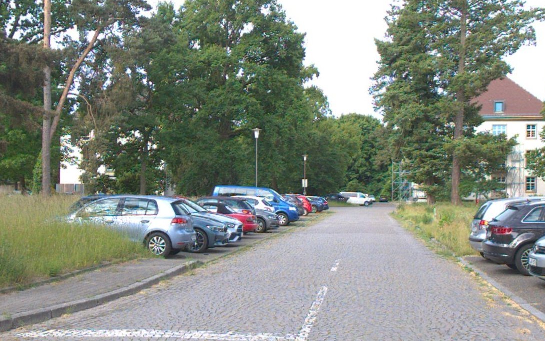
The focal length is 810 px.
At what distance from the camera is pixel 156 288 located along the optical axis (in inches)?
545

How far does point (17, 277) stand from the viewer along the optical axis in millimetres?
12141

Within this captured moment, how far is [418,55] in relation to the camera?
81732mm

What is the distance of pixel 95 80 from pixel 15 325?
62679 mm

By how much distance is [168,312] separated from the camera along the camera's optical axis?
10909 mm

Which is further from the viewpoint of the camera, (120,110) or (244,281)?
(120,110)

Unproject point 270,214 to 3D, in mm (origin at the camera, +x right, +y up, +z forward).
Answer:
(-71, -1818, 35040)

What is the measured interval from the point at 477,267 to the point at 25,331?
12.3 metres

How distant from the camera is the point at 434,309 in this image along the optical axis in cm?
1156

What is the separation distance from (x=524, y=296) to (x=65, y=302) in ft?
24.6

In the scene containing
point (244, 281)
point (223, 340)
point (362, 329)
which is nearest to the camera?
point (223, 340)

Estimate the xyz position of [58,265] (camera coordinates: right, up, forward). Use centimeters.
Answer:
(-368, -155, 1365)

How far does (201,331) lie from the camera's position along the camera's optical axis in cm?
940

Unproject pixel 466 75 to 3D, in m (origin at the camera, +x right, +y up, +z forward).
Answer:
(18.08, 8.40, 77.82)

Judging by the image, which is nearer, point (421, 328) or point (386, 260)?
point (421, 328)

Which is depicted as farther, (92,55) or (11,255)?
(92,55)

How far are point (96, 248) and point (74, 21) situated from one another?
54.5 metres

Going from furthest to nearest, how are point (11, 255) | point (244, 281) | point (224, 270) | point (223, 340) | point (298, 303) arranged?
point (224, 270) > point (244, 281) > point (11, 255) > point (298, 303) > point (223, 340)

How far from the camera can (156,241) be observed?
63.6 ft

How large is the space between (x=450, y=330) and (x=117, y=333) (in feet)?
13.0

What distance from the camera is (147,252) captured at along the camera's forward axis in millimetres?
18542

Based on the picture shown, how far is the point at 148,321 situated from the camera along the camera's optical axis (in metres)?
10.1

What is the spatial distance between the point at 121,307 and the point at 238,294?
213 cm
